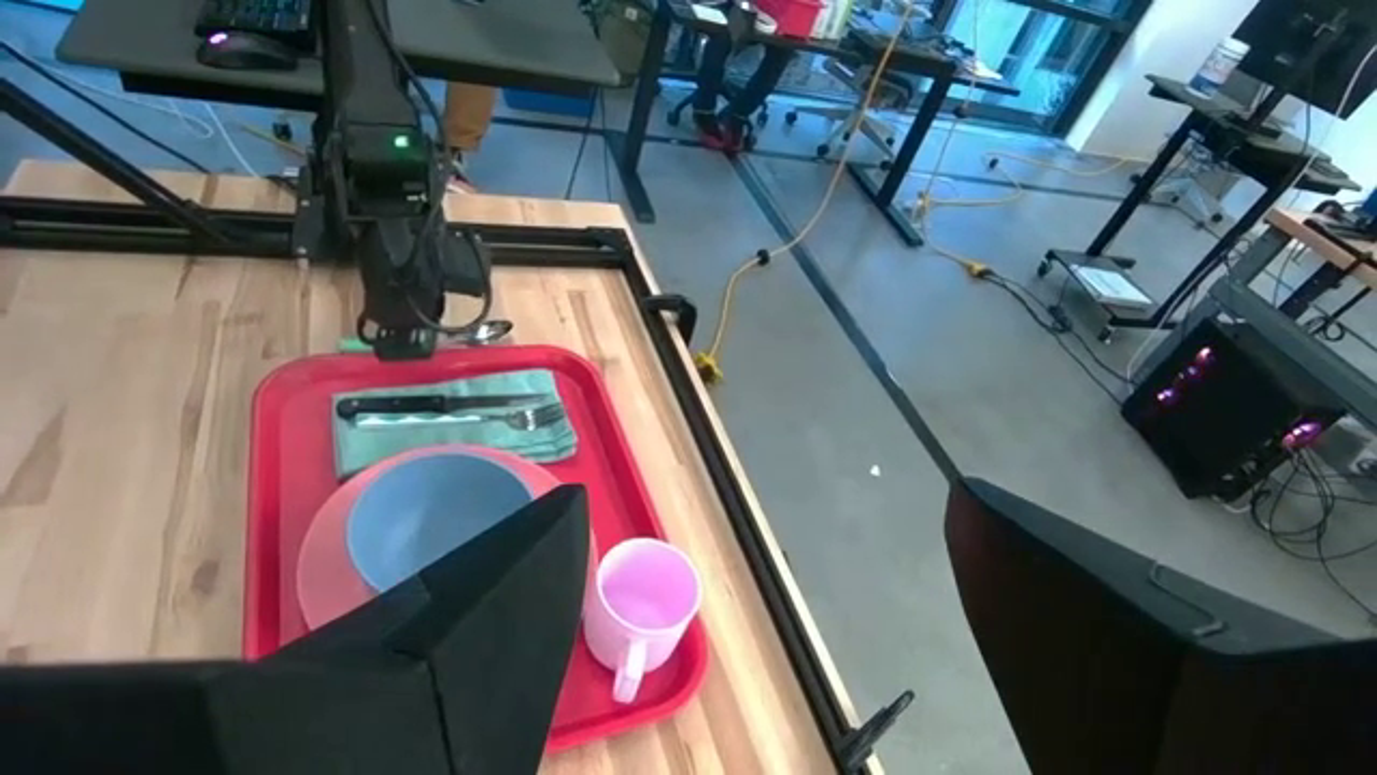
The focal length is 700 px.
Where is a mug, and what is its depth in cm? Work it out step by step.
Location: (642, 601)
Edge pixels: (603, 663), (672, 547)
Size in the image = sqrt((672 - 603)^2 + (663 - 547)^2) = 135 px
True size ≈ 10.9 cm
Depth = focal length * true size / size in the image = 700 * 10.9 / 135 = 56.5 cm
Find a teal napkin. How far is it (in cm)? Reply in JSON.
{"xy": [371, 442], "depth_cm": 67.8}
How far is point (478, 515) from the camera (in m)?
0.632
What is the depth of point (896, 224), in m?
3.517
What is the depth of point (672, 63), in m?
3.772
